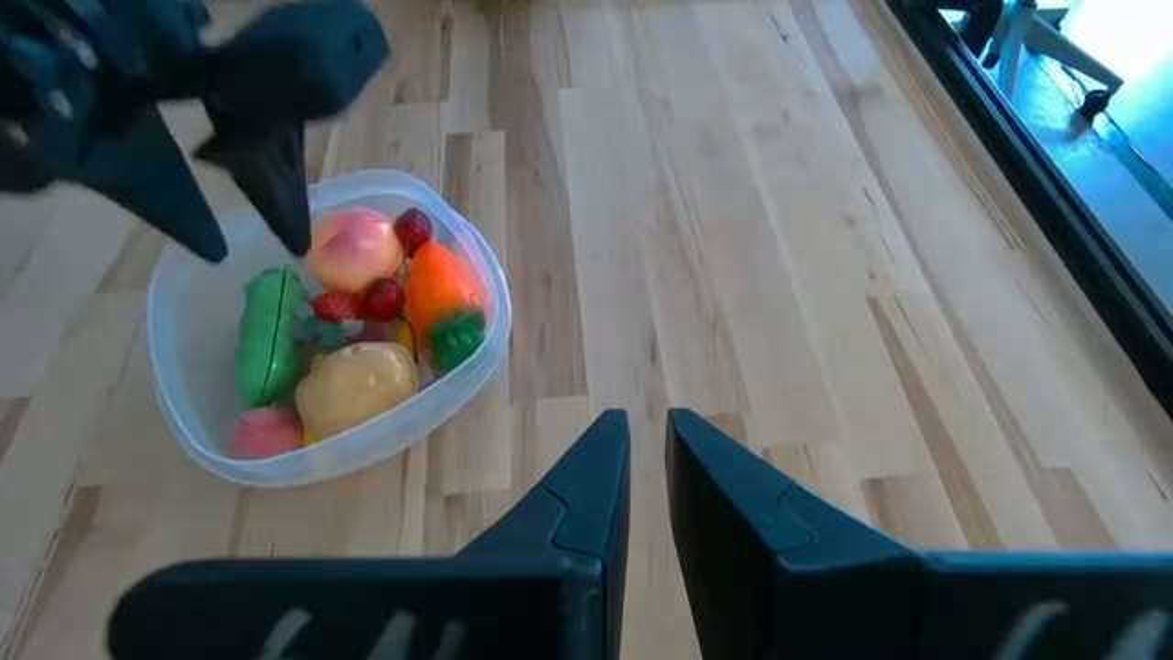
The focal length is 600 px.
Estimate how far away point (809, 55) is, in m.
0.520
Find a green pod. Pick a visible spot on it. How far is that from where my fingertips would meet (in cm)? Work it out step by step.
Where the fingertips would meet: at (651, 434), depth ≈ 10.9 cm
Green pod: at (270, 365), depth ≈ 30.6 cm
Forward = object depth − fingertip depth = 30.6 − 10.9 = 19.7 cm
Right of the fingertips ≈ -17.8 cm
Down from the fingertips ≈ -0.2 cm
Distance = √(forward² + right² + down²) = √(19.7² + (-17.8)² + (-0.2)²) = 26.6 cm
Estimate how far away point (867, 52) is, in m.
0.524
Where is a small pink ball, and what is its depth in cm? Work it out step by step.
Position in the image: (266, 437)
Opposite edges: (235, 433), (303, 433)
Span in pixels = 303 − 235 = 68 px
Actual span ≈ 3.2 cm
Depth = focal length × actual span ÷ span in pixels = 600 × 3.2 ÷ 68 = 28.2 cm
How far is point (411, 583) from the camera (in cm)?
3.5
